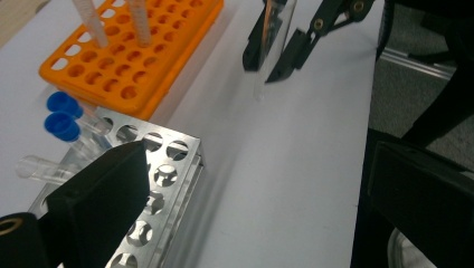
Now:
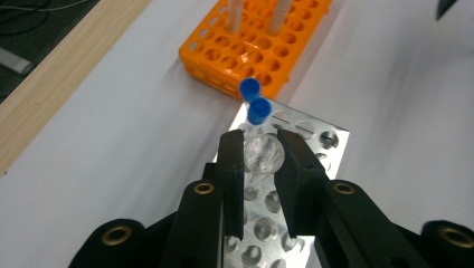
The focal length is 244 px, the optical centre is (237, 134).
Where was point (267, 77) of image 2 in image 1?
[131, 89]
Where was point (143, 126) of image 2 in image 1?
[7, 154]
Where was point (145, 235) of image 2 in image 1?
on the gripper
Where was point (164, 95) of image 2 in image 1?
[37, 117]
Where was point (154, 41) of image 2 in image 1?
[31, 61]
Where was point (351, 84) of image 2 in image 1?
[238, 90]
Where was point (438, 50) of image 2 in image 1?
[323, 52]
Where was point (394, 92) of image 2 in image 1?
[280, 94]
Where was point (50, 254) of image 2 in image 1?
out of view
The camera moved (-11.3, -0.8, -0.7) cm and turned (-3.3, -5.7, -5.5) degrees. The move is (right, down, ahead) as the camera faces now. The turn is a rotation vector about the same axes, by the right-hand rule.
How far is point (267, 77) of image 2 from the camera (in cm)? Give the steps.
Match in image 1: (131, 89)
Lens distortion: small
Without the rotation = (131, 89) rotated by (3.3, 5.7, 5.5) degrees = (163, 68)
Shift in x = 163 - 267 = -104 px
Pixels from centre = 163 - 237 = -74 px
Depth = (focal length * move right - pixels from centre * move ahead) / shift = (244 * (-11.3) - (-74) * (-0.7)) / (-104) = (-2757.2 - 51.8) / (-104) = -2809 / (-104) = 27.0 cm
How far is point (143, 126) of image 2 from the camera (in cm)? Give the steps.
Match in image 1: (7, 154)
Lens distortion: small
Without the rotation = (7, 154) rotated by (3.3, 5.7, 5.5) degrees = (49, 120)
Shift in x = 49 - 143 = -94 px
Pixels from centre = 49 - 237 = -188 px
Depth = (focal length * move right - pixels from centre * move ahead) / shift = (244 * (-11.3) - (-188) * (-0.7)) / (-94) = (-2757.2 - 131.6) / (-94) = -2888.8 / (-94) = 30.7 cm
